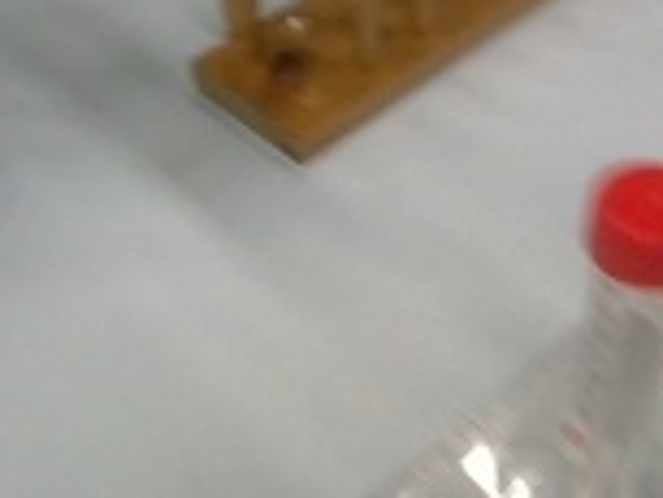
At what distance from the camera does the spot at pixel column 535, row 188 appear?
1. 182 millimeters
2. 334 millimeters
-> 2
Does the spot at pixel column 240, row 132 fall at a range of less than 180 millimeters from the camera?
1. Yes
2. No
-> 2
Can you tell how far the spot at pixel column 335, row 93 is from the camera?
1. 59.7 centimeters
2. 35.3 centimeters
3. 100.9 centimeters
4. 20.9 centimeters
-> 2
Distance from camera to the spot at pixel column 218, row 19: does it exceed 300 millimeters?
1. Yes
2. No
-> 1
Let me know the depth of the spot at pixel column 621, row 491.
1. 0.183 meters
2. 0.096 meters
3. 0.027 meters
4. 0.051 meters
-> 1
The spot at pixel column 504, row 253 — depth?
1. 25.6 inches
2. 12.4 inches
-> 2
